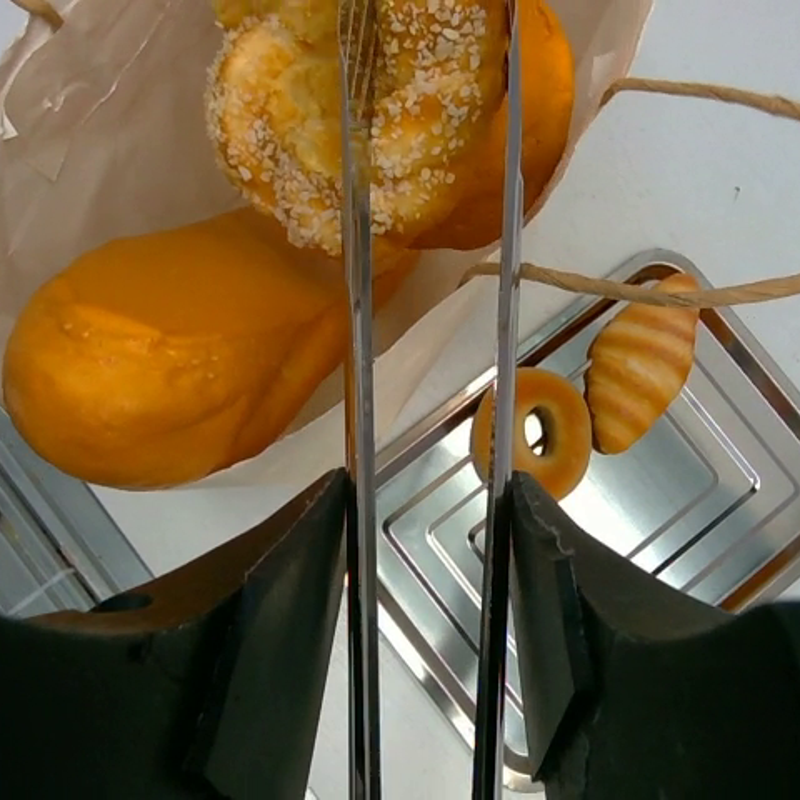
Input: Where should a highlight box go to cover the ridged roll, right or left?
Output: right
Input: From the camera's view, the space between the doughnut and the baguette lies on which side of the doughnut, left or right?
Output: left
Input: Suppose the robot spins its wrist half a turn around the camera's viewing axis. Would the doughnut then appear right or left of the baguette?
Output: left
Input: Want the tray at [739, 517] closer to the image centre? Push it from which side, right or left?
Output: right
Input: Which direction, right or left, would you tug the ridged roll to get it farther from the middle of the image?
Output: right
